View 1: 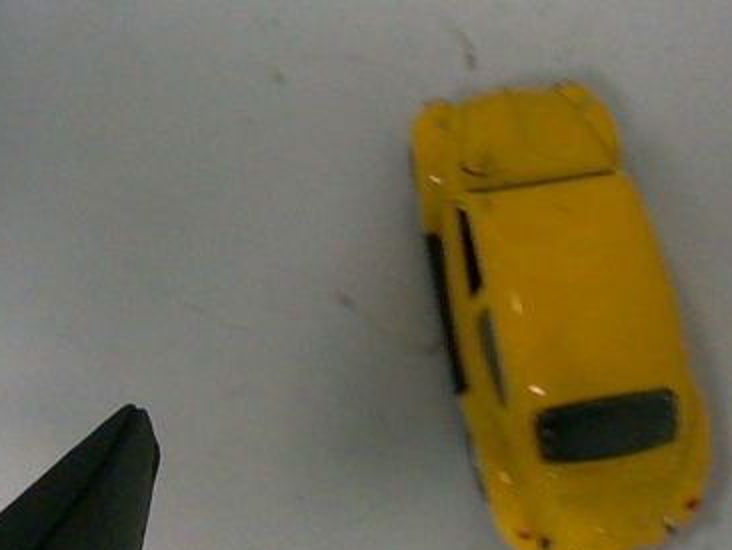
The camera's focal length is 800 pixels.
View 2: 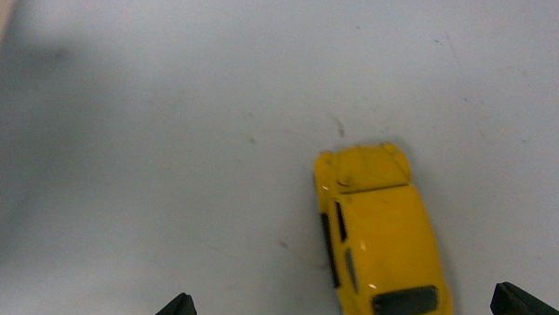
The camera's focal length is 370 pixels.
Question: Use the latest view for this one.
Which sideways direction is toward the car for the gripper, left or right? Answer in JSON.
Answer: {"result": "right"}

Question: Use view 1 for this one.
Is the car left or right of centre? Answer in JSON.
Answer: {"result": "right"}

